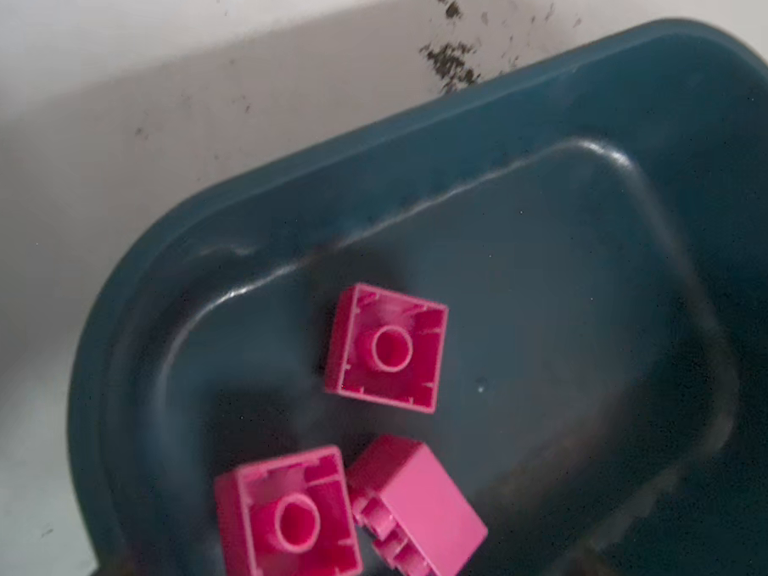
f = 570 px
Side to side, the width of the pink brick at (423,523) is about 2.6 centimeters.
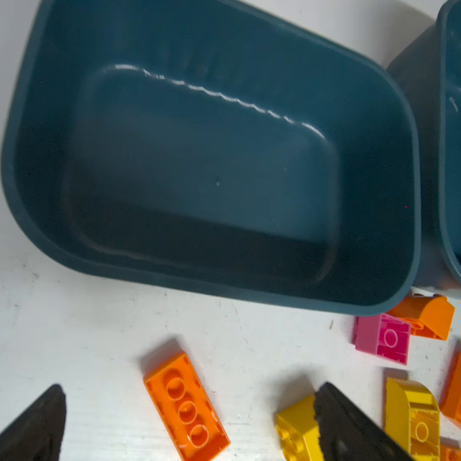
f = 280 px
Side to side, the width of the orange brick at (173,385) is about 3.2 centimeters.
